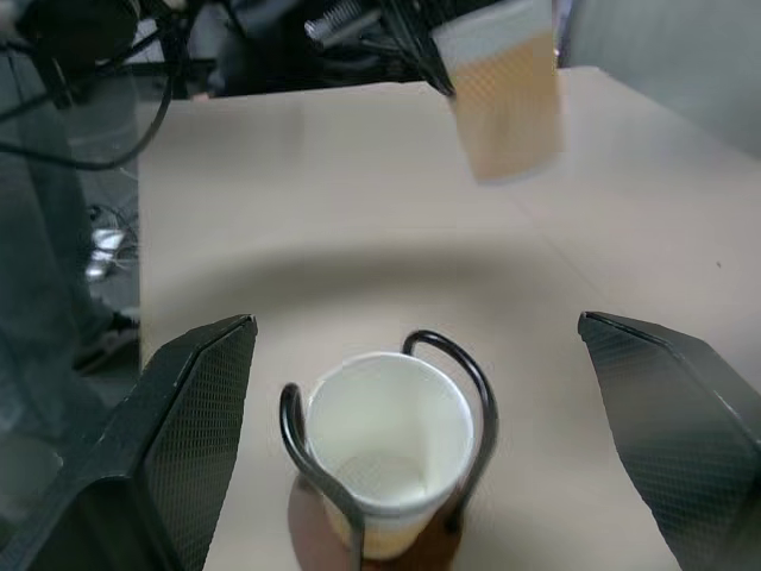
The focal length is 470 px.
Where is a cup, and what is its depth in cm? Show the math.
Position in the image: (497, 48)
Opposite edges: (452, 102), (555, 76)
Span in the image = √((555 − 452)² + (102 − 76)²) = 106 px
Real span ≈ 4.9 cm
Depth = focal length × real span ÷ span in the image = 470 × 4.9 ÷ 106 = 21.7 cm
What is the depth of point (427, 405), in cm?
23.3
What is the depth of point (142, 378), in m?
0.07
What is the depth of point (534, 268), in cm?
44.7
